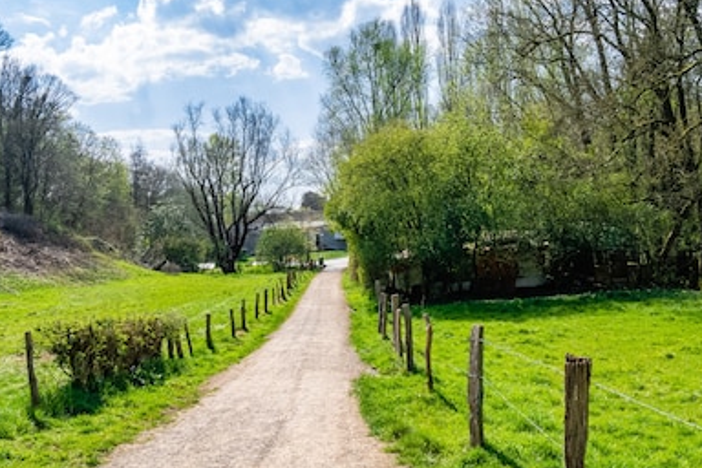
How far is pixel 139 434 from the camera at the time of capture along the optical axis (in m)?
10.2

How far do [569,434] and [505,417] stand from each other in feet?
14.3

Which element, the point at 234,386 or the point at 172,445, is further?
the point at 234,386

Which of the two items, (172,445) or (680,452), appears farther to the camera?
(172,445)

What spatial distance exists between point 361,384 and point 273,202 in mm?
49992

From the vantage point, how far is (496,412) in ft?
31.5

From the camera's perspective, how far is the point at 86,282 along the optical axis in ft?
137

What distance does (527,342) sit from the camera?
16.4m

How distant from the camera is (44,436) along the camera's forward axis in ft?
32.1

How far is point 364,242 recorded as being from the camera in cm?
2855

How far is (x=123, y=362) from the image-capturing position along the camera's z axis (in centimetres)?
1304

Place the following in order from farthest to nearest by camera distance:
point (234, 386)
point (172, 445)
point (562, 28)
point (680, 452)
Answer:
point (562, 28) → point (234, 386) → point (172, 445) → point (680, 452)

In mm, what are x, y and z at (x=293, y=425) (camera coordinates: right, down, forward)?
(-862, 2888, 10177)

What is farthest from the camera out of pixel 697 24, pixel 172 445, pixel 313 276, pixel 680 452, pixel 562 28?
pixel 313 276

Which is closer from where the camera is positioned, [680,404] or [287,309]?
[680,404]

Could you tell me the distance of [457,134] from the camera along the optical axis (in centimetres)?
2570

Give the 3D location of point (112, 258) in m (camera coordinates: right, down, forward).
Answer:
(-18.83, 1.88, 52.77)

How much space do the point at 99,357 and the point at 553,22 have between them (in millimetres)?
22874

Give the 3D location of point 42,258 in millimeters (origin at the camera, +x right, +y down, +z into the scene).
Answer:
(-19463, 1500, 42400)

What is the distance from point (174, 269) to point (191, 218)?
8375 mm

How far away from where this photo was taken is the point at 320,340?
1936 centimetres

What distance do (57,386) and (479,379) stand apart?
7767 mm

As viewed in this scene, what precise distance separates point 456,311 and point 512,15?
1251 cm
